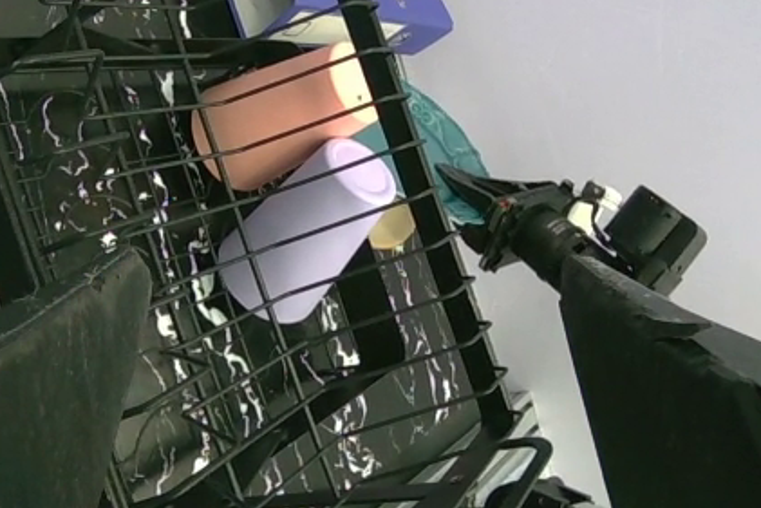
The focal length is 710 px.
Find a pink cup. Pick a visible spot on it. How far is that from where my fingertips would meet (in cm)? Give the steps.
Where the fingertips would meet: pixel (356, 266), depth ≈ 14.9 cm
Pink cup: pixel (244, 118), depth ≈ 51.1 cm
Ahead = object depth − fingertip depth = 51.1 − 14.9 = 36.2 cm
Right of the fingertips ≈ -8.6 cm
Down from the fingertips ≈ -6.0 cm
Total distance = √(ahead² + right² + down²) = √(36.2² + (-8.6)² + (-6.0)²) = 37.7 cm
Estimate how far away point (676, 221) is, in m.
0.570
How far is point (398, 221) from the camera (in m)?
0.726
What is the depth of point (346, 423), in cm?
61.7
